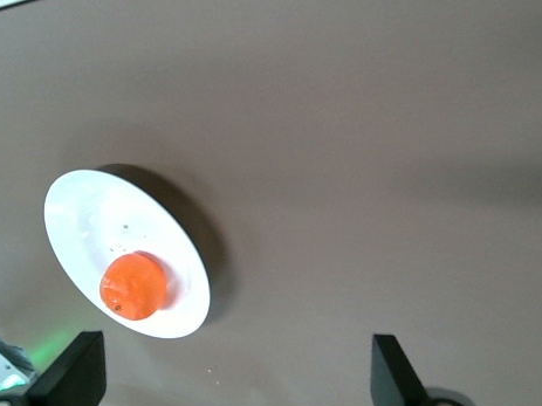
i need the depth for the spot at (x=396, y=109)
(Unit: inches)
Roughly 12.8 in
Guess how far the spot at (x=224, y=9) is from the lens. (Unit: inches)
Roughly 13.5 in
Find the depth of the spot at (x=489, y=140). (Unit: inches)
Roughly 12.2 in
distance from camera to the spot at (x=376, y=160), in inches?
Roughly 13.9 in
Say the depth of the spot at (x=433, y=145). (Unit: inches)
Roughly 12.9 in
How far into the scene is the spot at (x=429, y=148), counting from the camera, in inches?
Roughly 13.0 in
What's the camera depth reading for the spot at (x=227, y=390), in inches?
Roughly 23.9 in
Distance from the spot at (x=227, y=390) to the spot at (x=433, y=145), in inches?
Roughly 17.2 in
